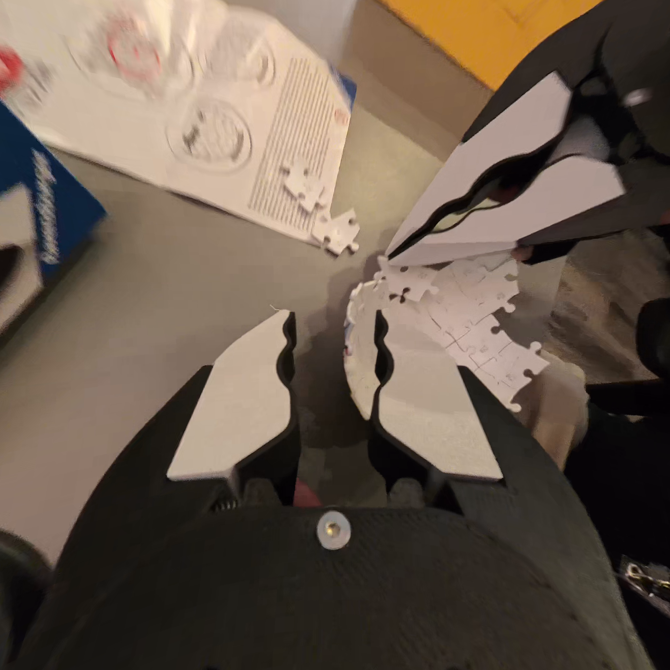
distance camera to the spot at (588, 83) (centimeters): 11.7
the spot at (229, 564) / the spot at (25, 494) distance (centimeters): 15.8
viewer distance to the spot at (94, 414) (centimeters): 14.4
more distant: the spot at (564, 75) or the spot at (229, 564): spot at (564, 75)
